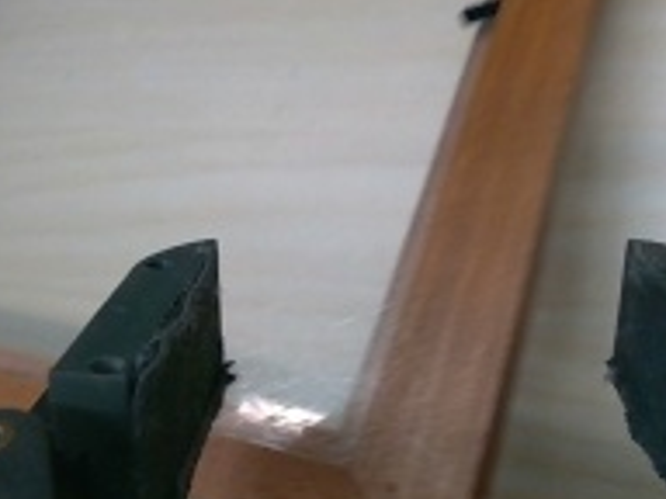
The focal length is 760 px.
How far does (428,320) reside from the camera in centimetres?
11.2

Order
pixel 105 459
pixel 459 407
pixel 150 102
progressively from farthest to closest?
pixel 150 102 → pixel 459 407 → pixel 105 459

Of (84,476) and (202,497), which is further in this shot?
(202,497)

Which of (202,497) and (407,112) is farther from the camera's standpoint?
(407,112)

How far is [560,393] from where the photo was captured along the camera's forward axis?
0.142 metres

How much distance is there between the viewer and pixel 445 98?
0.588ft

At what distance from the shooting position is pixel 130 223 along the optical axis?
0.683 feet

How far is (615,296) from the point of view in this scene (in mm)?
144

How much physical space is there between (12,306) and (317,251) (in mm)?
97

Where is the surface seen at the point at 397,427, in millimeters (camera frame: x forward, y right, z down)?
(104, 9, 25)

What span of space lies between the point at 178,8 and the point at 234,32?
2.8 centimetres

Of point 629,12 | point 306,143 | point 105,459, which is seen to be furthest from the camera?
point 306,143

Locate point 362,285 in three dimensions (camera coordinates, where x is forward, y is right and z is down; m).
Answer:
(0.169, 0.007, 0.008)

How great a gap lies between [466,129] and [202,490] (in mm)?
72

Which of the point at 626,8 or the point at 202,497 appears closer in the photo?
the point at 202,497

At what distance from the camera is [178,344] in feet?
0.262

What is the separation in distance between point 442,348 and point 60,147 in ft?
0.550

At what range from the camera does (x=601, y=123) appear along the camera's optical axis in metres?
0.160

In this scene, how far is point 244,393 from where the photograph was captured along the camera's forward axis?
17.1cm

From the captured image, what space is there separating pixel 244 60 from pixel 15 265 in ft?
0.294

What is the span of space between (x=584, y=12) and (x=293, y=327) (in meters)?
0.090

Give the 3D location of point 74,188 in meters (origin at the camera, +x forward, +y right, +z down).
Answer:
(0.224, -0.076, -0.018)

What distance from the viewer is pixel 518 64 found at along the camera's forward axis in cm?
13.3
